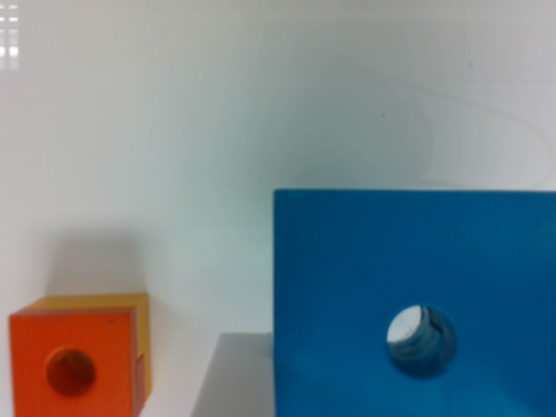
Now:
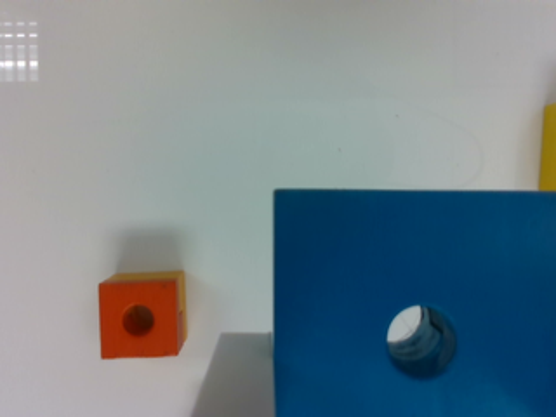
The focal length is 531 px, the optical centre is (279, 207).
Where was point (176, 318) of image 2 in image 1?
[130, 370]
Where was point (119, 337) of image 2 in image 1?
[40, 399]
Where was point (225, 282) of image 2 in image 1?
[207, 310]
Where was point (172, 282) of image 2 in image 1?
[125, 313]
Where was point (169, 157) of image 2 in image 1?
[126, 124]
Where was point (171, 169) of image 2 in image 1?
[128, 142]
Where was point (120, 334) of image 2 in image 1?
[43, 394]
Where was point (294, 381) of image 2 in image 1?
moved
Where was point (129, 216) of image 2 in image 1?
[66, 212]
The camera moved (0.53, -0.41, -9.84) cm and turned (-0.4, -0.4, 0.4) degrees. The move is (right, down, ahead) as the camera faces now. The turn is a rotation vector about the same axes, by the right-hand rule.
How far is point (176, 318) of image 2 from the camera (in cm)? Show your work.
Match in image 1: (130, 370)
Lens distortion: small
Without the rotation = (130, 370) rotated by (0.4, 0.4, -0.4) degrees = (135, 367)
Parallax in y = 367 − 318 = 49 px
Pixels from centre = 367 − 207 = 160 px
Depth = (focal length × move down − pixels from centre × move ahead) / parallax = (531 × (-0.41) − 160 × (-9.84)) / 49 = (-217.71 − (-1574.4)) / 49 = 1356.69 / 49 = 27.7 cm
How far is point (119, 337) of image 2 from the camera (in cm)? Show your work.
Match in image 1: (40, 399)
Lens distortion: small
Without the rotation = (40, 399) rotated by (0.4, 0.4, -0.4) degrees = (46, 396)
Parallax in x = 46 − 119 = -73 px
Pixels from centre = 46 − 279 = -233 px
Depth = (focal length × move right − pixels from centre × move ahead) / parallax = (531 × 0.53 − (-233) × (-9.84)) / (-73) = (281.43 − 2292.72) / (-73) = -2011.29 / (-73) = 27.6 cm
